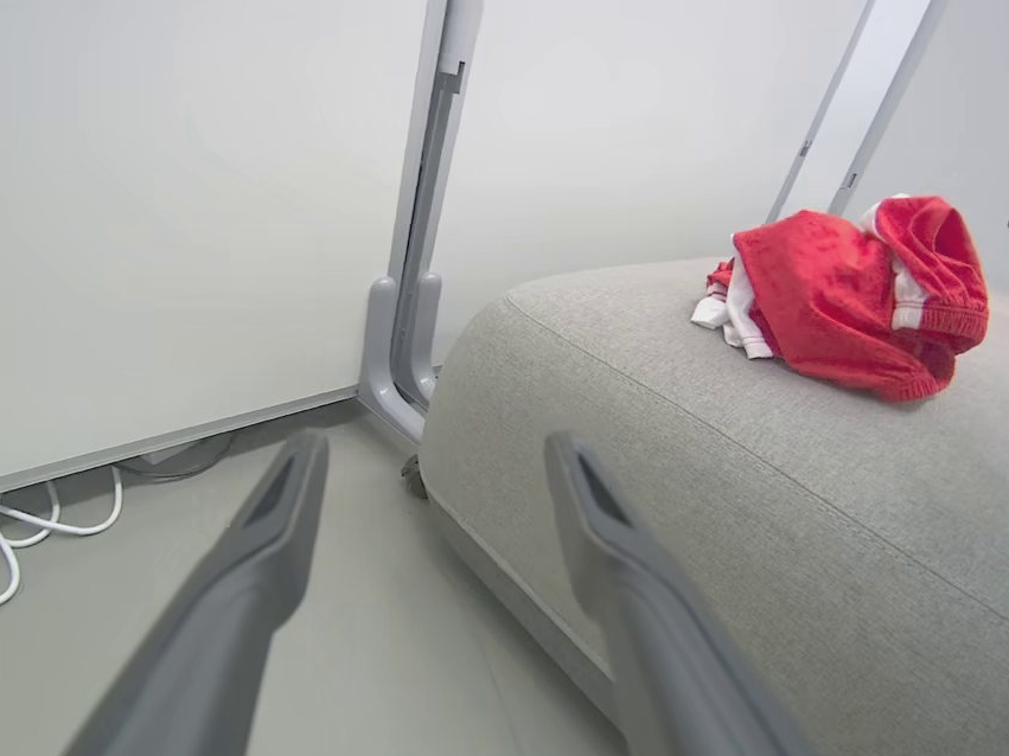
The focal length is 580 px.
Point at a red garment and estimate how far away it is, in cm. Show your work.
Position in the image: (855, 341)
Edges: (849, 223), (892, 401)
Size in pixels = √((892 - 849)² + (401 - 223)²) = 183 px
Actual size ≈ 13.0 cm
Depth = focal length × actual size / size in pixels = 580 × 13.0 / 183 = 41.2 cm
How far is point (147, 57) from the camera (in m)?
0.47
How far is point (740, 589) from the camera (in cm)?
35.7
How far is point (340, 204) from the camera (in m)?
0.66
